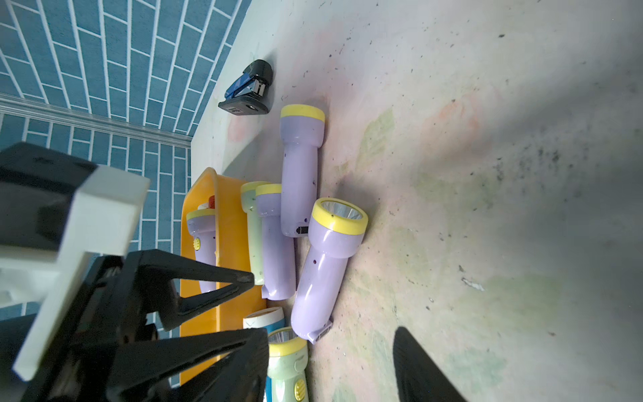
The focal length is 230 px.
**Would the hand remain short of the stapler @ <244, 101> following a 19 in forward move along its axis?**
No.

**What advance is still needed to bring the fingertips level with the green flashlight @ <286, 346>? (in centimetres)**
7.9 cm or so.

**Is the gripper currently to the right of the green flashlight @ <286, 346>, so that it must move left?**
Yes.

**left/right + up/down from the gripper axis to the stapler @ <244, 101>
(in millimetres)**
Move the gripper 118 mm to the left and 71 mm up.

